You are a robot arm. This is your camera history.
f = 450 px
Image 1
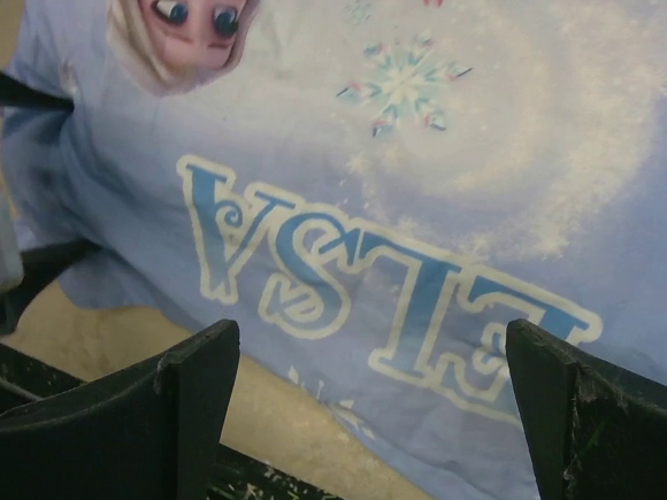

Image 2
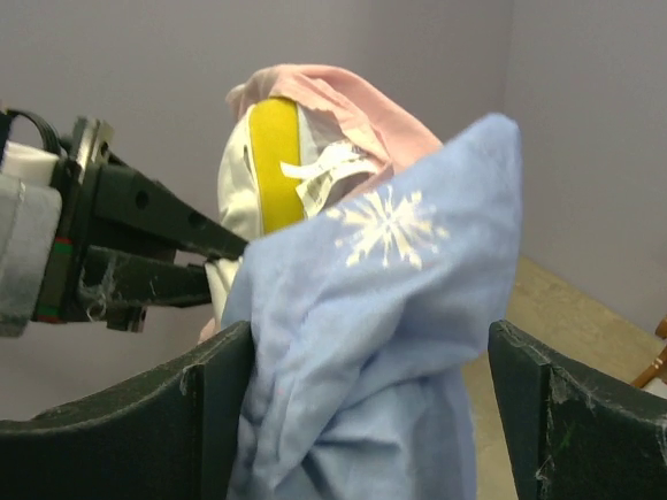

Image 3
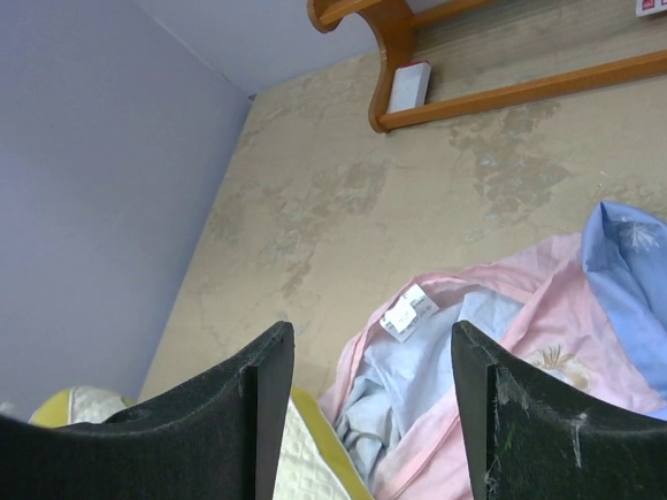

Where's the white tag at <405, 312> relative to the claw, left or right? Right.
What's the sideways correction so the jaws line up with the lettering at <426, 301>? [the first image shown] 2.7cm to the right.
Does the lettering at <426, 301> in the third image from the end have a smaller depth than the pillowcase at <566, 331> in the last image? Yes.
